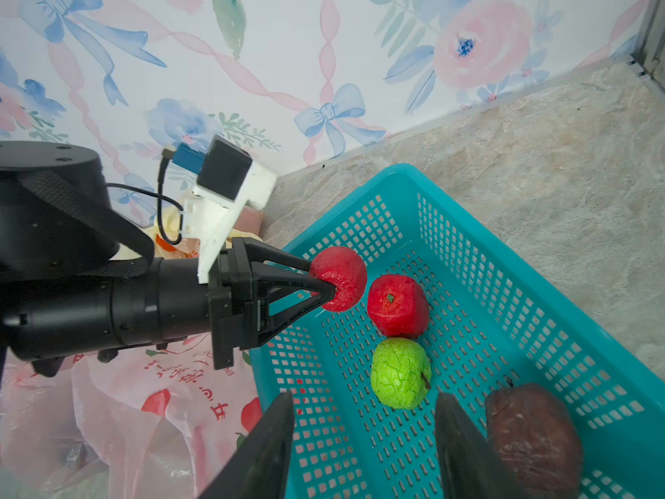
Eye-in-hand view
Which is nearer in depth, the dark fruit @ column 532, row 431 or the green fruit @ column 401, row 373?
dark fruit
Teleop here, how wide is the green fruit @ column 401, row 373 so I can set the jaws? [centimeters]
6.5
